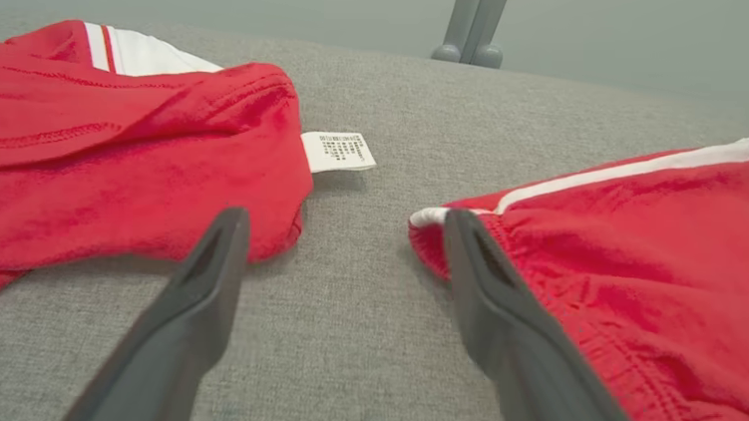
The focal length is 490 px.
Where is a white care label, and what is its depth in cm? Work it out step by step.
Pixel: (335, 149)
Opposite edges: (306, 153), (368, 149)
Span in pixels = √((368 - 306)² + (153 - 149)²) = 62 px
True span ≈ 3.0 cm
Depth = focal length · true span / span in pixels = 490 · 3.0 / 62 = 23.7 cm
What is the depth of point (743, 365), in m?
0.169
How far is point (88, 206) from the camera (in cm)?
18.6
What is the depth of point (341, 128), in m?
0.273
